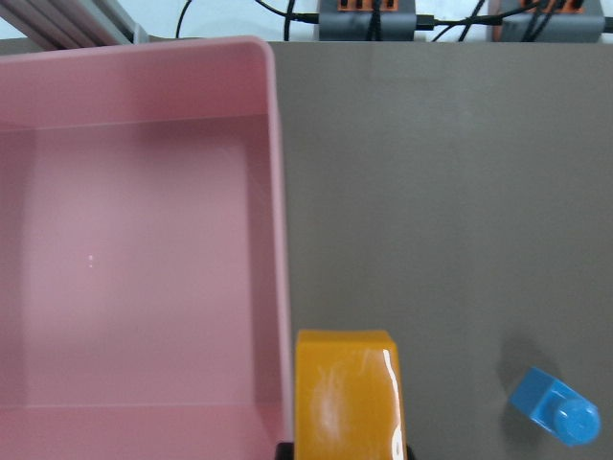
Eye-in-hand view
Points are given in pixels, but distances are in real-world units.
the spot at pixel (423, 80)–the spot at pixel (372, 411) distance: 0.266 metres
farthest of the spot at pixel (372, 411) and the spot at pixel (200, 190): The spot at pixel (200, 190)
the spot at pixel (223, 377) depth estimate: 0.315 metres
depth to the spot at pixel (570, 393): 0.287 metres
